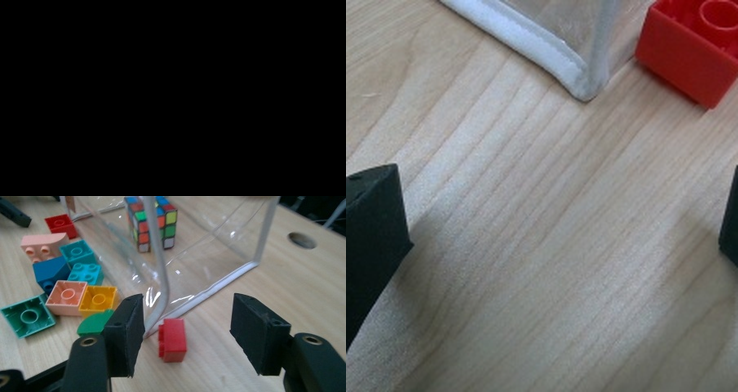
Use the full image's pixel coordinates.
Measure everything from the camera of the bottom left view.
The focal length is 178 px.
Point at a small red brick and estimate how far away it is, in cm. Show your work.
Location: (172, 340)
Edge pixels: (172, 318), (172, 362)
Size in pixels = 362 − 318 = 44 px
Actual size ≈ 4.1 cm
Depth = focal length × actual size / size in pixels = 178 × 4.1 / 44 = 16.6 cm
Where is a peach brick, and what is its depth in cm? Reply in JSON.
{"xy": [66, 295], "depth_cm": 18.7}
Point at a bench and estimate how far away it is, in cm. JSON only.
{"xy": [253, 290], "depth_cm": 23.8}
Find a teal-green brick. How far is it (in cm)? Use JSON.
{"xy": [29, 316], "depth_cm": 17.2}
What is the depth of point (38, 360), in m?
0.16
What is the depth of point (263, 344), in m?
0.07
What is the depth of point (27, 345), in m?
0.17
